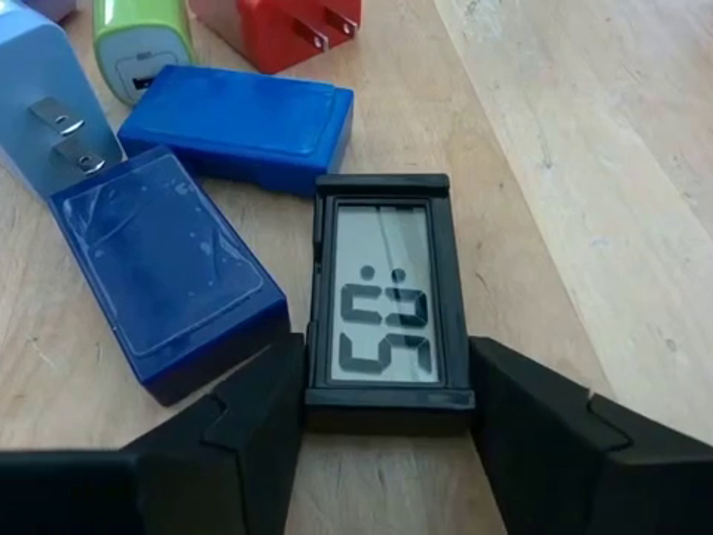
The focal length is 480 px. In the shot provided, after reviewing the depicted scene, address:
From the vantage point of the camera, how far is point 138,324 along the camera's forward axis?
9.9 centimetres

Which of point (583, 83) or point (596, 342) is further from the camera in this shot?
point (583, 83)

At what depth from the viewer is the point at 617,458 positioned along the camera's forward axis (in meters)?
0.057

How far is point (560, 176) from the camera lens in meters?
0.153

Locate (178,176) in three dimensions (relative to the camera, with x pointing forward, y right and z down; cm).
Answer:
(12.2, -4.6, -2.4)

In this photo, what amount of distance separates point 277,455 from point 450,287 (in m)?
0.055

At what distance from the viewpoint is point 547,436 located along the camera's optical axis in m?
0.070

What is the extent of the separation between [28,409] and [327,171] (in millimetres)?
93

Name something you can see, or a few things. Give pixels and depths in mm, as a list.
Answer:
- red plug (281, 30): 165 mm
- black rectangular clock (389, 309): 109 mm

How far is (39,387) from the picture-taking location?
10.7 cm

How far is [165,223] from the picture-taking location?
0.113 metres

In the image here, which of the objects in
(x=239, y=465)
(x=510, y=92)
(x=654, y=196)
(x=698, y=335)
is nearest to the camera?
(x=239, y=465)

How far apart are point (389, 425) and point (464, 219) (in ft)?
0.220

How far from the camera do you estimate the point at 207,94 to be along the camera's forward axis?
14.1 cm

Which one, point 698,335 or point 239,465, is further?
point 698,335

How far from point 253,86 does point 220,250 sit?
6.1 cm

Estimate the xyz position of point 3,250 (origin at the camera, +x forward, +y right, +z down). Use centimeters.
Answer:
(12.6, -9.7, -0.5)

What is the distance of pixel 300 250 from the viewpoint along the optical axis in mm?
132
